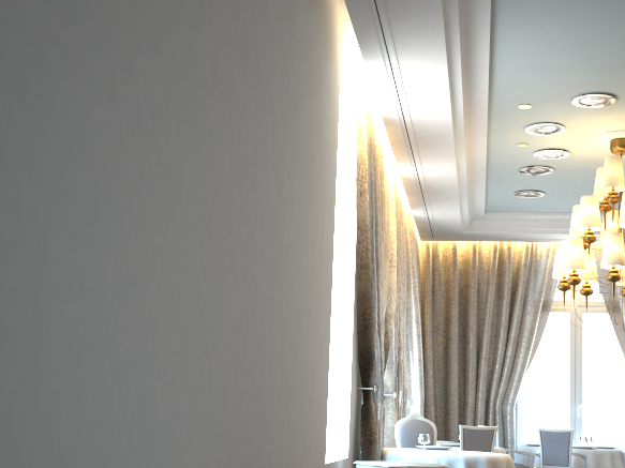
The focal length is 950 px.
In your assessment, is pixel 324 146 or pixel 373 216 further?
pixel 373 216

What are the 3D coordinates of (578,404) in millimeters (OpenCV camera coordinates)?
(4266, 2731, 15045)

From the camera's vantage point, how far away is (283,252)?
5.86 meters

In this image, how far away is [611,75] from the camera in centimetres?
871

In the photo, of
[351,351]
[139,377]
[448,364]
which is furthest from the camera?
[448,364]

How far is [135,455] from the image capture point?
3.35 m

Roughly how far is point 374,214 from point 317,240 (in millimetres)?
2285

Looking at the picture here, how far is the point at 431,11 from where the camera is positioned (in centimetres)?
693

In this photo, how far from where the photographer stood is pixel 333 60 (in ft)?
25.5

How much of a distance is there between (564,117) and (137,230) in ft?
24.2

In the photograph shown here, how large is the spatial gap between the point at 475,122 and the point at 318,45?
3.42 metres

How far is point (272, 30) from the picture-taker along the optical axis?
554cm

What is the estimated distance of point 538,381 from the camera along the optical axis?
2144 cm

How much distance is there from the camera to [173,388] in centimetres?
377

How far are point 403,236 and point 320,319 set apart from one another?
5616 mm

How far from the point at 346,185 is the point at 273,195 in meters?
3.81

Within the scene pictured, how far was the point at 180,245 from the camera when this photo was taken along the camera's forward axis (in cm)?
386

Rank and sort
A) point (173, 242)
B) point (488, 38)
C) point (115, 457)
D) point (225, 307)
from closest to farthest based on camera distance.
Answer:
1. point (115, 457)
2. point (173, 242)
3. point (225, 307)
4. point (488, 38)

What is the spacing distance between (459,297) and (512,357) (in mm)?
1337

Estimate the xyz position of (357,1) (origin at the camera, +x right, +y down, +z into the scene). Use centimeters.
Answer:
(32, -163, 683)

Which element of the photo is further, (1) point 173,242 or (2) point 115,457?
(1) point 173,242

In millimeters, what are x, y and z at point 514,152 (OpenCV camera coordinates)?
(2375, -955, 11260)
